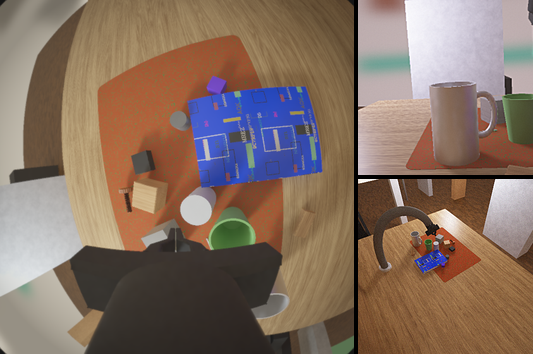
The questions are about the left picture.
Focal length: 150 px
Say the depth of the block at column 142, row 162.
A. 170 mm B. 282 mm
B
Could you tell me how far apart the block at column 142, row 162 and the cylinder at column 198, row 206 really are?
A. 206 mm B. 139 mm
B
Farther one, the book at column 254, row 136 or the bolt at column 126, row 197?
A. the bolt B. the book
A
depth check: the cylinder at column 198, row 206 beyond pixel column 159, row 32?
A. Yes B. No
B
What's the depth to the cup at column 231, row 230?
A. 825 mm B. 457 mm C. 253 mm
C
